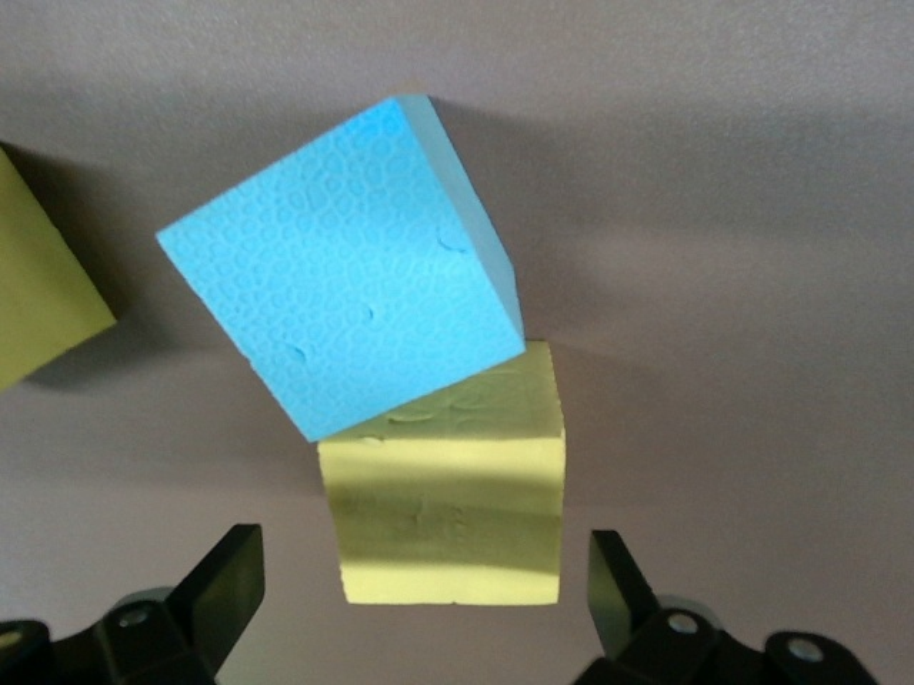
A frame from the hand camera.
The distance from the fingertips to the yellow block at (446,485) is 0.03 metres.
The camera's distance to the light blue block at (353,270) comes out to 0.12 metres.
The up/down move of the end effector in its own frame that lines it up with the light blue block at (353,270) is 0.08 metres up.
The light blue block at (353,270) is positioned to the gripper's left.
